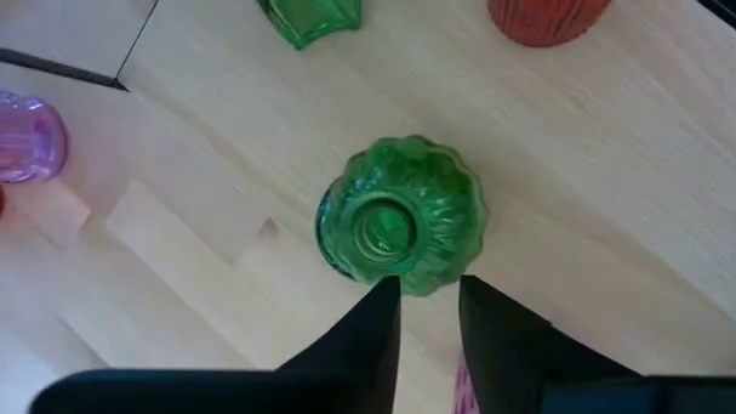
Question: Which way should the gripper move sideways to bump into the pink vase at pixel x=24, y=137, left or right, from the camera's view?
Answer: left

Question: Scanning this image right to left, as in Arabic, would you reach the pink vase at pixel x=24, y=137 after or before the centre?
Answer: after

Question: Scanning the photo from top to bottom, do you reach the round green vase at pixel x=403, y=233 after the pink vase at pixel x=24, y=137?
Answer: yes

